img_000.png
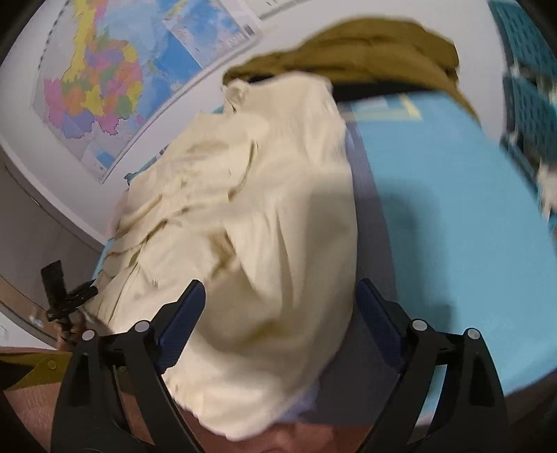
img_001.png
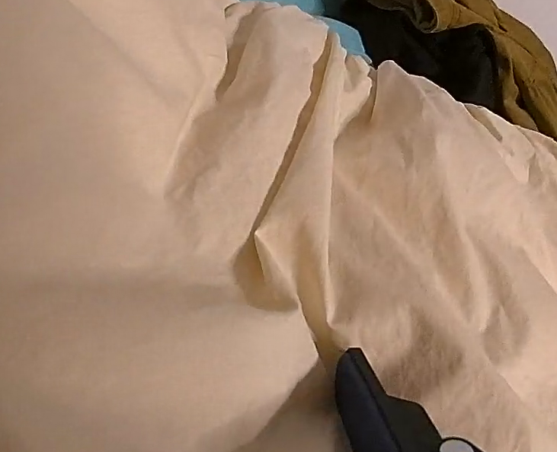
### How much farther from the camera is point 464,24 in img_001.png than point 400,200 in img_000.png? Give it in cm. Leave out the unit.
19.5

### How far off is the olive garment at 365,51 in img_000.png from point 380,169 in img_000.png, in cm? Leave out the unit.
22.9

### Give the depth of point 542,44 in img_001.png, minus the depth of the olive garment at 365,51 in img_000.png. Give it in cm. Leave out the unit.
29.1

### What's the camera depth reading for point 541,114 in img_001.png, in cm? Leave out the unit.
40.9

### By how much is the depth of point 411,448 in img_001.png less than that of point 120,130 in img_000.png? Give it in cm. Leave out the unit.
45.0

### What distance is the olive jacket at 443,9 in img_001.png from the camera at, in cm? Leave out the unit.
34.0

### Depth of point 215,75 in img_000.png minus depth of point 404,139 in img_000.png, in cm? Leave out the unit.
22.7

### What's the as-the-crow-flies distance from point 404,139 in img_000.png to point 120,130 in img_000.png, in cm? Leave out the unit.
78.5

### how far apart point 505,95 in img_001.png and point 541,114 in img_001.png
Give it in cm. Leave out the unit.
6.4

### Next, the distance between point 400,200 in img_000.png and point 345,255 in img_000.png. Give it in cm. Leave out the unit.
6.9

